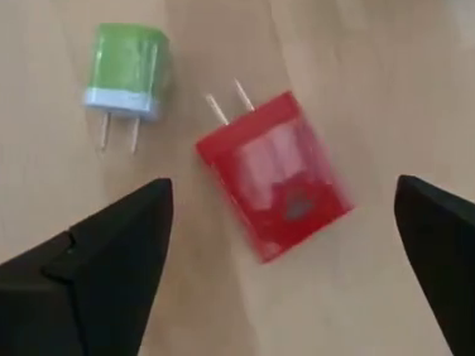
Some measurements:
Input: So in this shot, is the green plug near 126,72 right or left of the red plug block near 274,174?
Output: Left.
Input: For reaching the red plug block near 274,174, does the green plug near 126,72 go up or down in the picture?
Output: Down.
